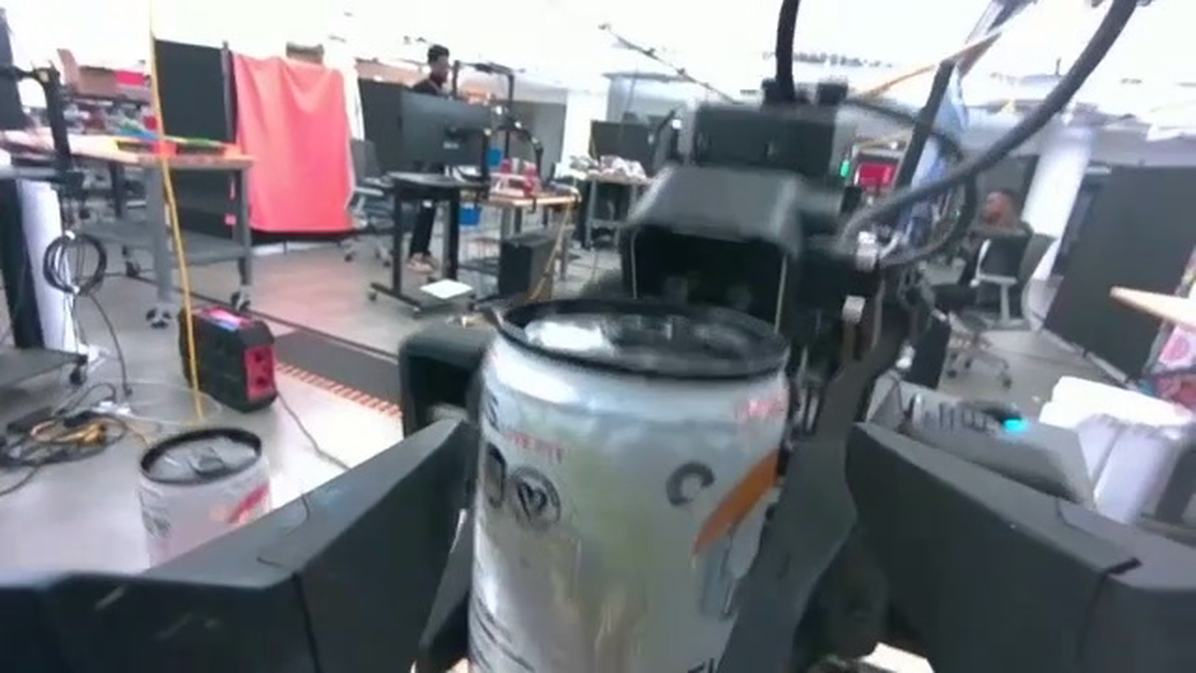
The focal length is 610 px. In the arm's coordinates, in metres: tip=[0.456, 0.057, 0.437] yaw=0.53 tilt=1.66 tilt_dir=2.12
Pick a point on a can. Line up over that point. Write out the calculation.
Can: pixel (638, 391)
Where the gripper would land: (659, 447)
Gap right in the picture ~ -0.007 m
Gap up in the picture ~ -0.013 m (measured in the arm's xy plane; from this camera angle, the point appears above the landing spot)
Picture right, in the arm's axes = (cos(yaw), sin(yaw)) = (cos(0.53), sin(0.53)) = (0.863, 0.506)
Picture up, in the arm's axes = (-sin(yaw), cos(yaw)) = (-0.506, 0.863)
Move = gap right * picture right + gap up * picture up = -0.007 * (0.863, 0.506) + (-0.013) * (-0.506, 0.863) = (0.001, -0.015) m
Goal = tip + move = (0.456, 0.057) + (0.001, -0.015) = (0.457, 0.042) m
Length of the move = sqrt(0.001**2 + (-0.015)**2) = 0.015 m
Lined up before moving (within 0.02 m)? 0.015 < 0.02, so yes
